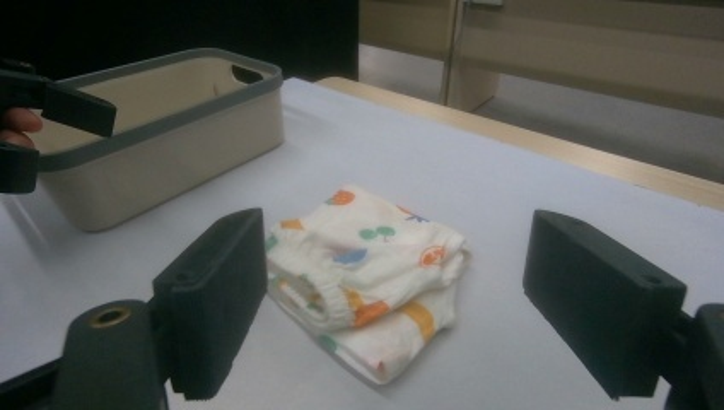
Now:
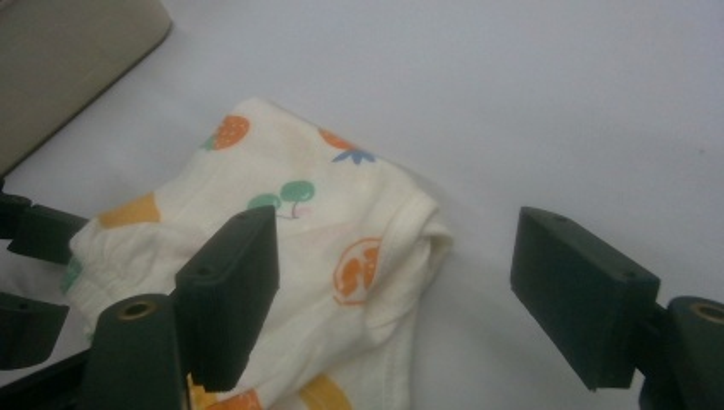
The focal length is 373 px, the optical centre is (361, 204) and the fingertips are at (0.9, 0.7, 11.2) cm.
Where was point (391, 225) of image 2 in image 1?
[446, 243]
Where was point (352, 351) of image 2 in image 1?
[433, 286]
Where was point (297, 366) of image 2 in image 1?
[406, 291]
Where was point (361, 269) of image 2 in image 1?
[432, 257]
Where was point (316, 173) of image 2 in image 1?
[396, 224]
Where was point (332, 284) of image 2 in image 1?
[419, 262]
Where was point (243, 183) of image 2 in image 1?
[353, 223]
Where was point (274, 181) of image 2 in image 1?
[371, 224]
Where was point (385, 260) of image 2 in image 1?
[446, 253]
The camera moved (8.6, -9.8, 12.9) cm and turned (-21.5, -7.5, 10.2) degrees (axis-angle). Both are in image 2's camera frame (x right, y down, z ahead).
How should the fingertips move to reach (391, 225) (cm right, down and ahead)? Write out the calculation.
In image 1: (446, 243)
Lens distortion: small
Without the rotation = (446, 243) rotated by (21.5, 7.5, -10.2) degrees = (497, 77)
Parallax in y = 77 − 225 = -148 px
Pixels from centre = 77 − 204 = -127 px
Depth = (focal length × move down − pixels from centre × move ahead) ÷ parallax = (373 × (-9.8) − (-127) × 12.9) ÷ (-148) = (-3655.4 − (-1638.3)) ÷ (-148) = -2017.1 ÷ (-148) = 13.6 cm
Right of the camera = (x − centre x) × depth ÷ focal length = (391 − 361) × 13.6 ÷ 373 = 1.1 cm
Down from the camera = (y − centre y) × depth ÷ focal length = (225 − 204) × 13.6 ÷ 373 = 0.8 cm
Offset = (right, down, depth) − fingertips = (1.1, 0.8, 13.6) − (0.9, 0.7, 11.2) = (0.2, 0.1, 2.4) cm
Between the fingers? no
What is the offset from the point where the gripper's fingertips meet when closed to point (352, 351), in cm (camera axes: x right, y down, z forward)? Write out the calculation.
In image 1: (433, 286)
Lens distortion: small
Without the rotation = (433, 286) rotated by (21.5, 7.5, -10.2) degrees = (486, 126)
Parallax in y = 126 − 351 = -225 px
Pixels from centre = 126 − 204 = -78 px
Depth = (focal length × move down − pixels from centre × move ahead) ÷ parallax = (373 × (-9.8) − (-78) × 12.9) ÷ (-225) = (-3655.4 − (-1006.2)) ÷ (-225) = -2649.2 ÷ (-225) = 11.8 cm
Right of the camera = (x − centre x) × depth ÷ focal length = (352 − 361) × 11.8 ÷ 373 = -0.3 cm
Down from the camera = (y − centre y) × depth ÷ focal length = (351 − 204) × 11.8 ÷ 373 = 4.7 cm
Offset = (right, down, depth) − fingertips = (-0.3, 4.7, 11.8) − (0.9, 0.7, 11.2) = (-1.2, 4.0, 0.6) cm
Between the fingers? no
